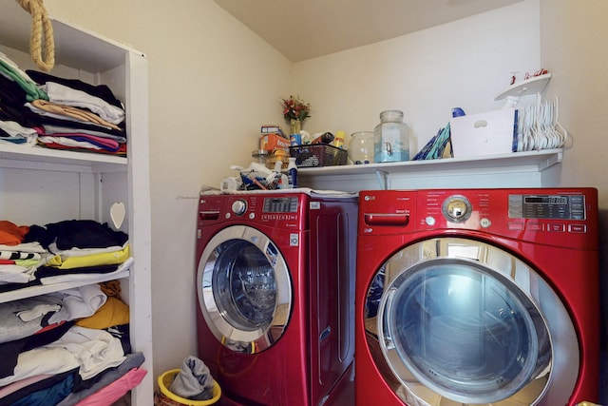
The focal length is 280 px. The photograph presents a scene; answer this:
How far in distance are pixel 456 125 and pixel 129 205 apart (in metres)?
1.50

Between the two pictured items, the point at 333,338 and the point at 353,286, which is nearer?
the point at 333,338

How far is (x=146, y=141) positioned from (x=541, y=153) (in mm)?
1631

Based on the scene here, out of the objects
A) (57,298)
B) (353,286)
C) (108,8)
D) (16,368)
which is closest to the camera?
(16,368)

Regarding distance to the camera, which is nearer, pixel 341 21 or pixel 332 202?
pixel 332 202

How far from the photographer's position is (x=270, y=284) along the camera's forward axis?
4.72ft

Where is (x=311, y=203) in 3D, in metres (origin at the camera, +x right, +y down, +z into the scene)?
(0.03, 0.00, 1.26)

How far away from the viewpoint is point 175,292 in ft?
4.68

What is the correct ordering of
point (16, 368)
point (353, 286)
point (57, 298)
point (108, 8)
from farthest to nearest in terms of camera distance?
point (353, 286) → point (108, 8) → point (57, 298) → point (16, 368)

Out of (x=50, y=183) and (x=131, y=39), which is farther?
(x=131, y=39)

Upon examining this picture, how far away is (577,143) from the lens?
107 cm

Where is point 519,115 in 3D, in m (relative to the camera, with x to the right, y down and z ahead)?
(1.03, -0.42, 1.34)

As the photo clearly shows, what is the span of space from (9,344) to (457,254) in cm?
130

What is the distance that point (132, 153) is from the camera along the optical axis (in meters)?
0.93

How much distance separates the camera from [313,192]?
4.20ft

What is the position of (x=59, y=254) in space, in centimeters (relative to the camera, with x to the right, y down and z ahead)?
(-70, 15, 80)

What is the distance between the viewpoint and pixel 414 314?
1090mm

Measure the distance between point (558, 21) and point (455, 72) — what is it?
54 cm

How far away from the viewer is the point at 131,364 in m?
0.88

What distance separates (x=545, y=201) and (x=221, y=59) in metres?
1.74

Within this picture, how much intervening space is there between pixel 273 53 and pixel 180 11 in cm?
79

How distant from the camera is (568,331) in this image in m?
0.83

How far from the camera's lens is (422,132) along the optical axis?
186 centimetres
